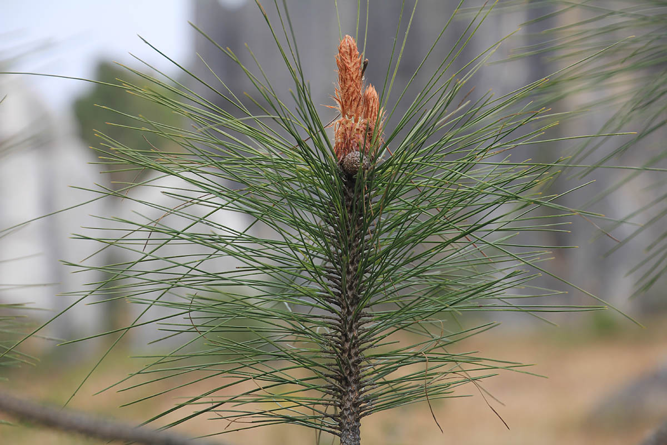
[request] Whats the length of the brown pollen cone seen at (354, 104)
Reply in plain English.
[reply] Looks like 0.063 m.
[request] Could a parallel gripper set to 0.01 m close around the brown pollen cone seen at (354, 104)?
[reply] no
